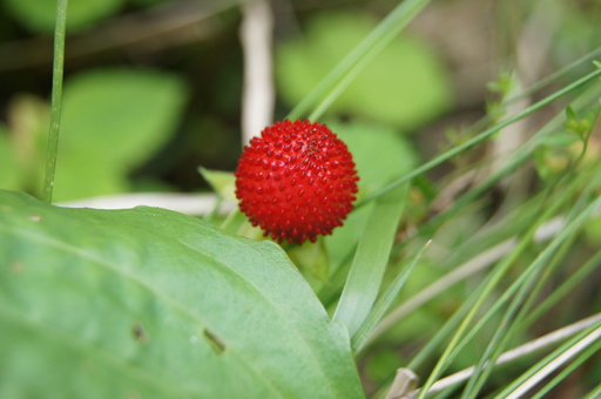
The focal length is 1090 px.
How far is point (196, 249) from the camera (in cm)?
9.2
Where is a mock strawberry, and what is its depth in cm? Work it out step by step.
Position in the image: (296, 181)
Edges: (290, 241), (303, 121)
Apparent span = √((303 − 290)² + (241 − 121)²) = 121 px
Physical span ≈ 1.1 cm
Depth = focal length × physical span / apparent span = 1090 × 1.1 / 121 = 9.9 cm
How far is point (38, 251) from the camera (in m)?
0.09
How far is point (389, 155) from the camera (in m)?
0.13
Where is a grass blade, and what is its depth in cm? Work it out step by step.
Position in the image: (370, 262)
Edges: (349, 332), (398, 188)
Apparent span = √((398 − 349)² + (332 − 188)²) = 152 px
Physical span ≈ 1.4 cm
Depth = focal length × physical span / apparent span = 1090 × 1.4 / 152 = 10.0 cm
